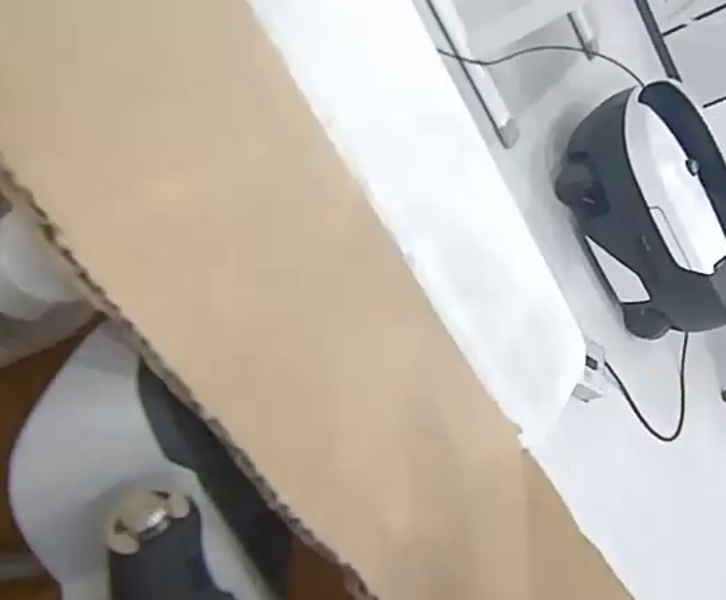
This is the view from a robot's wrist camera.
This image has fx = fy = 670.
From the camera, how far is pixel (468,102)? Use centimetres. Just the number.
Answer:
150
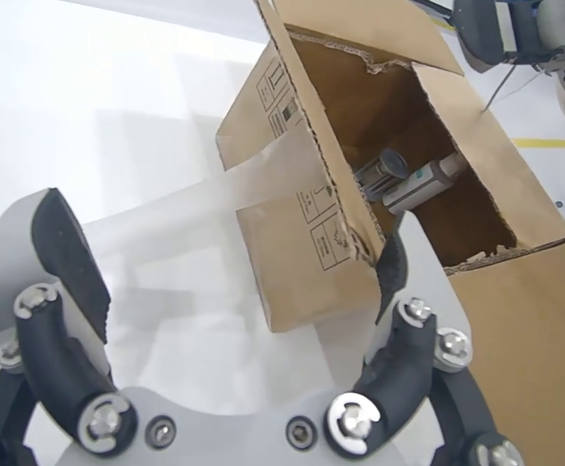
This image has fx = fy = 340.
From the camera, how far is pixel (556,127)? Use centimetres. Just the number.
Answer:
328
